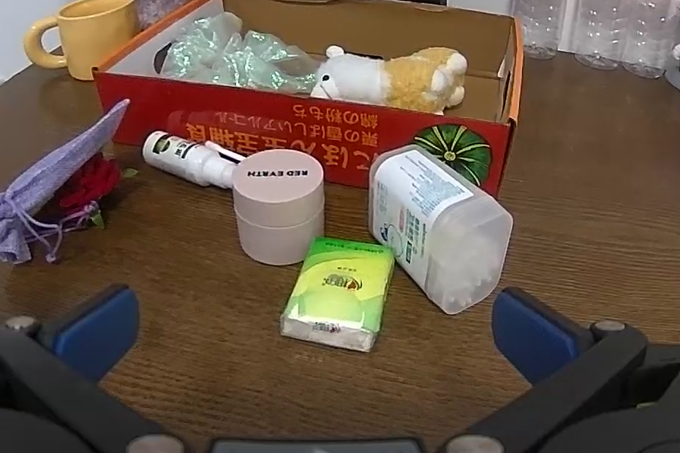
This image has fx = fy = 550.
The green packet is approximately 4.9 cm in width.
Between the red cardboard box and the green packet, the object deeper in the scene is the red cardboard box.
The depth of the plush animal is 42.8 cm.
